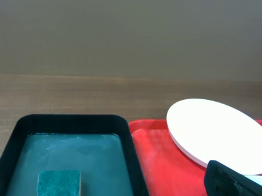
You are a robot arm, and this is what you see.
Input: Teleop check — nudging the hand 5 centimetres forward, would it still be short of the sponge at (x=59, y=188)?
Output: Yes
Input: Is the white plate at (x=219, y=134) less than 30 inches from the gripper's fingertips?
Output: Yes
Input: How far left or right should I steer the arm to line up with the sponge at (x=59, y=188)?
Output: 2.1 inches to the left
